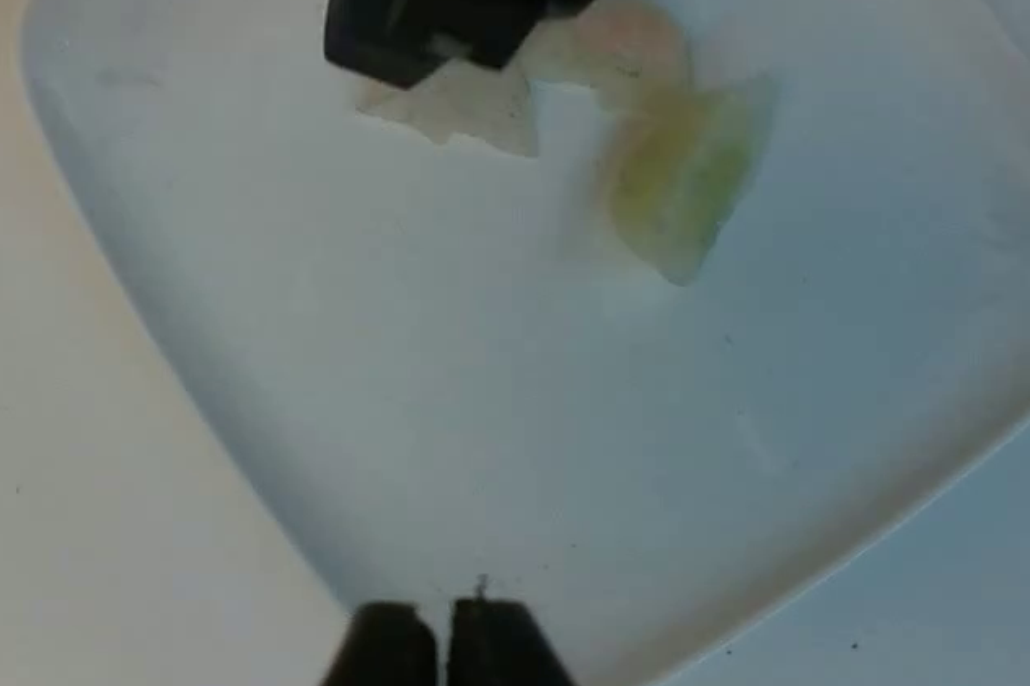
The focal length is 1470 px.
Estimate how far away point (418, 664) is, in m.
0.102
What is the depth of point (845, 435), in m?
0.378
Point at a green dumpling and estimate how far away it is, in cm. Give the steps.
Location: (685, 170)
Edge pixels: (616, 129), (742, 192)
Apparent size = √((742 - 616)² + (192 - 129)²) = 141 px
True size ≈ 3.6 cm
Distance = focal length × true size / apparent size = 1470 × 3.6 / 141 = 37.5 cm
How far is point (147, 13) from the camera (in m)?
0.374
